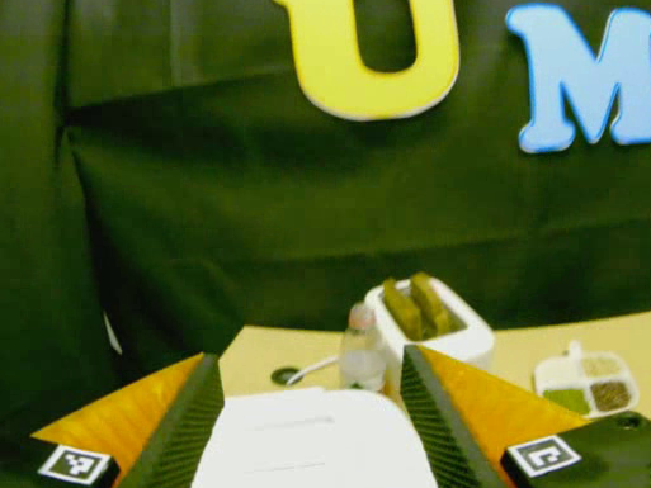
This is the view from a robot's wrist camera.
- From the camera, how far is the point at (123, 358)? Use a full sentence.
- The distance from the camera to the point at (123, 358) comes out to 72.1 cm.
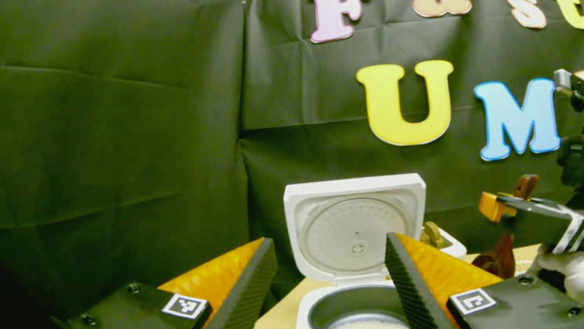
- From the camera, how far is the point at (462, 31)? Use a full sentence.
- The distance from the camera to the point at (462, 31) comes out to 66.4 cm.
